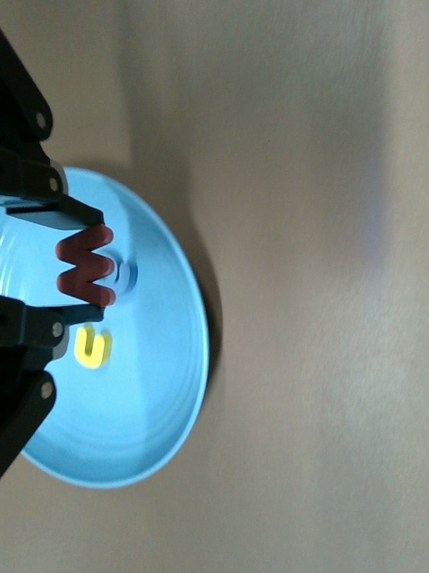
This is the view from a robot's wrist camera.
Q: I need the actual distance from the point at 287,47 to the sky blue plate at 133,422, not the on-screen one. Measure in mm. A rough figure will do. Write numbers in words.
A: two hundred thirty millimetres
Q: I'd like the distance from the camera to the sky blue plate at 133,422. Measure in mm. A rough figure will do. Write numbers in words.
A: two hundred twenty-two millimetres
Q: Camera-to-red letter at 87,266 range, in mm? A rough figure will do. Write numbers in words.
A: one hundred forty-six millimetres
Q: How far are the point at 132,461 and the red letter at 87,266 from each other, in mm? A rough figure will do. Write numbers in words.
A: one hundred thirty-three millimetres
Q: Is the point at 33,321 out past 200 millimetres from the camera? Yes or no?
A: no
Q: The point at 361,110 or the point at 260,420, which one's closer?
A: the point at 361,110
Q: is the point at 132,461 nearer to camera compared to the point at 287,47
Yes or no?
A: no
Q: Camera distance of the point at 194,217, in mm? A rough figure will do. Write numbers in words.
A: one hundred ninety-eight millimetres
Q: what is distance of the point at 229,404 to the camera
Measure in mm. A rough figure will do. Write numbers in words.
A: two hundred one millimetres
